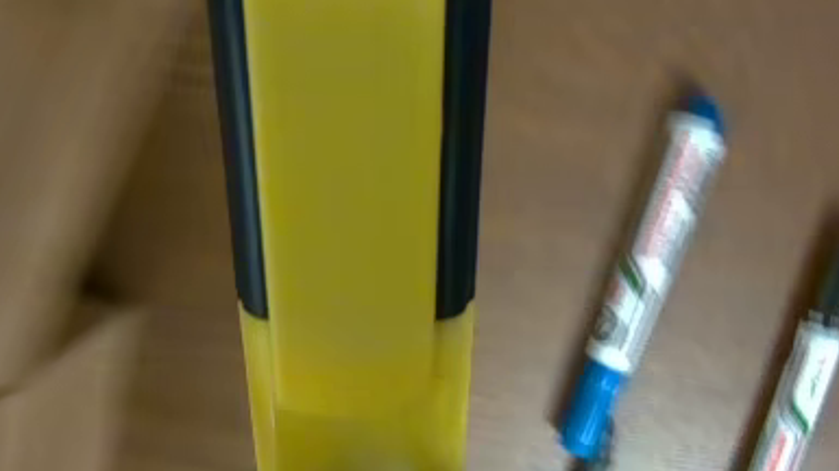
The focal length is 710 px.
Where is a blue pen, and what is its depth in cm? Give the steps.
Position in the image: (643, 275)
Edges: (580, 459), (709, 99)
Size in pixels = √((709 - 580)² + (459 - 99)²) = 382 px
Actual size ≈ 15.1 cm
Distance from the camera = focal length · actual size / size in pixels = 710 · 15.1 / 382 = 28.1 cm
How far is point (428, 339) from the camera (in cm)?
6.9
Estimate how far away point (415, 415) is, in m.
0.07
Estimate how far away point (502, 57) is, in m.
0.27
